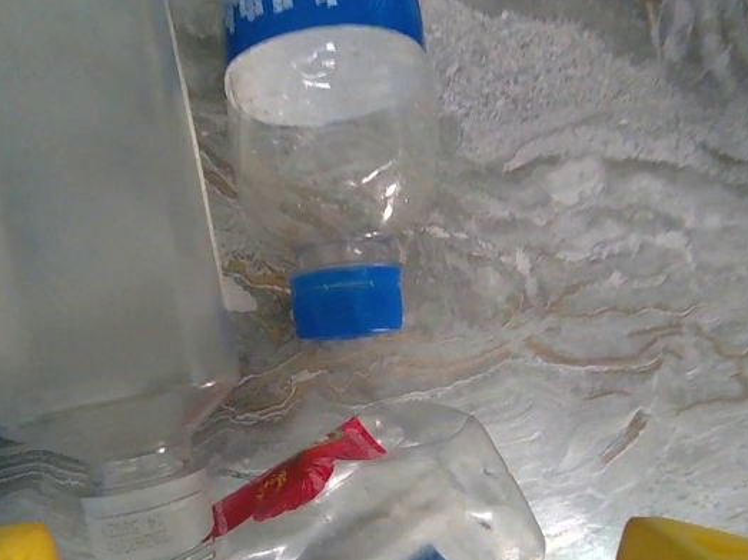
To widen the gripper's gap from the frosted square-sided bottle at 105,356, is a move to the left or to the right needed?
right

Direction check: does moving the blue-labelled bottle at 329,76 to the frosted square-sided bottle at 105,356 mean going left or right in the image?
left

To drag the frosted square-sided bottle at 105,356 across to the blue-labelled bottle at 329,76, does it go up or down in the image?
up

